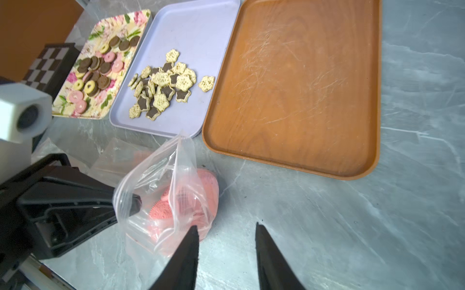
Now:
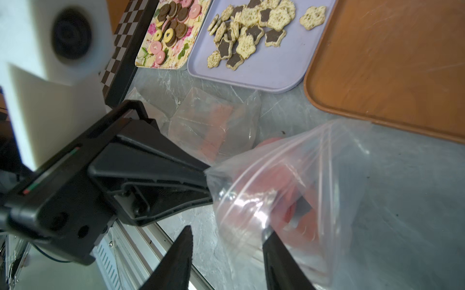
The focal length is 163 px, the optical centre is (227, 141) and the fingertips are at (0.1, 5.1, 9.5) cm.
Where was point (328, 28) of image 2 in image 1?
[215, 92]
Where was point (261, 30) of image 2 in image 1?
[172, 90]
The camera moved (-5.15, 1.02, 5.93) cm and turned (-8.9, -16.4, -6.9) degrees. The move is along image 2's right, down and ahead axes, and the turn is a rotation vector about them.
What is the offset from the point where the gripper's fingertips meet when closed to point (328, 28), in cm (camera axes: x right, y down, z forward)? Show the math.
In image 1: (215, 92)
Lens distortion: small
Corrected for the turn = (215, 92) rotated by (8.9, 16.4, 6.9) degrees = (271, 63)
Disparity in x = 271 - 328 = -57 px
Pixels from centre = 271 - 227 = 44 px
Depth = (focal length · move right - pixels from centre · move ahead) / disparity = (163 · (-5.15) - 44 · 5.93) / (-57) = (-839.45 - 260.92) / (-57) = -1100.37 / (-57) = 19.3 cm
Right of the camera ≈ 12.0 cm
Down from the camera ≈ -12.6 cm
Offset = (right, down, depth) - fingertips = (12.0, -12.6, 19.3) - (0.1, 5.1, 9.5) = (11.9, -17.7, 9.8) cm
If I closed now, would that point be between the fingertips? no
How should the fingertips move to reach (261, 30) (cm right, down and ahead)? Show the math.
In image 1: (172, 90)
Lens distortion: small
Corrected for the turn = (172, 90) rotated by (8.9, 16.4, 6.9) degrees = (227, 60)
Disparity in x = 227 - 261 = -34 px
Pixels from centre = 227 - 227 = 0 px
Depth = (focal length · move right - pixels from centre · move ahead) / disparity = (163 · (-5.15) - 0 · 5.93) / (-34) = (-839.45 - 0) / (-34) = -839.45 / (-34) = 24.7 cm
Right of the camera ≈ 5.1 cm
Down from the camera ≈ -15.7 cm
Offset = (right, down, depth) - fingertips = (5.1, -15.7, 24.7) - (0.1, 5.1, 9.5) = (5.0, -20.8, 15.2) cm
If I closed now, would that point be between the fingertips? no
